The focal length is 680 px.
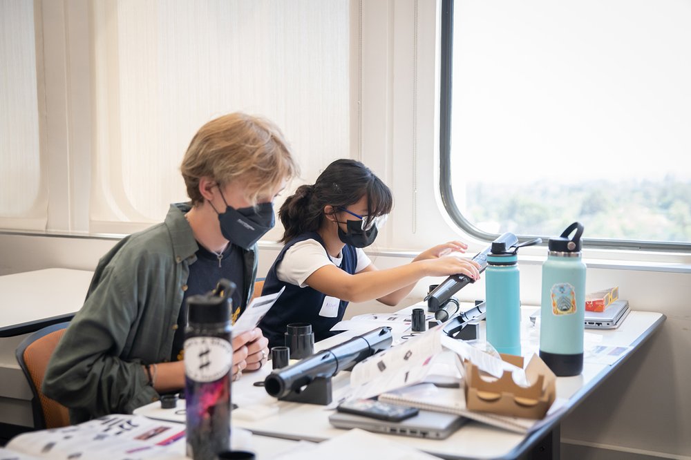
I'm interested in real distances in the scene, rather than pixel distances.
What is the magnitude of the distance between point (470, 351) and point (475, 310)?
73 centimetres

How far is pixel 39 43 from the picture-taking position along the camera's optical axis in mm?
3717

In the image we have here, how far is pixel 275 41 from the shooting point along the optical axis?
3188 mm

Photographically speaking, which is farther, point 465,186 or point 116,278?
point 465,186

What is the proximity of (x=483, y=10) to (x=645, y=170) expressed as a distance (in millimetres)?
961

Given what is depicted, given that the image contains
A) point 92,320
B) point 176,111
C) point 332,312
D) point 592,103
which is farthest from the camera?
point 176,111

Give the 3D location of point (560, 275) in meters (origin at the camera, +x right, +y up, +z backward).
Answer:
(0.46, -0.10, -1.43)

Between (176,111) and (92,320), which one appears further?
(176,111)

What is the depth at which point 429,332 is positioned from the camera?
1.40 meters

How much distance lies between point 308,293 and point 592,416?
1.24 m

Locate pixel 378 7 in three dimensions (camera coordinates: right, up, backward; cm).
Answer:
(14, 97, -293)

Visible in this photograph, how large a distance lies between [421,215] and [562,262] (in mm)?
1546

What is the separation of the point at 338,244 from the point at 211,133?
850 millimetres

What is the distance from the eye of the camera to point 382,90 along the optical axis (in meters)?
2.96

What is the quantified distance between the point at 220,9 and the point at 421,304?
1767 millimetres

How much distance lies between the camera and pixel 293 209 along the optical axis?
2336 millimetres

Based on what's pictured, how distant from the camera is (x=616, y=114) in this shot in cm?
275

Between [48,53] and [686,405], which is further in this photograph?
[48,53]

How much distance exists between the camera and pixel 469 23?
2.94 meters

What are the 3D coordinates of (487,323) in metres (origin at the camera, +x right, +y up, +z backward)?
(0.33, -0.22, -1.57)

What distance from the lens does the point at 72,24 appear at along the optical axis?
363cm

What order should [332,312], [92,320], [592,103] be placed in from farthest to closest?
[592,103] → [332,312] → [92,320]

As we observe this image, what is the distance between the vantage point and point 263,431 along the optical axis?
3.92 feet
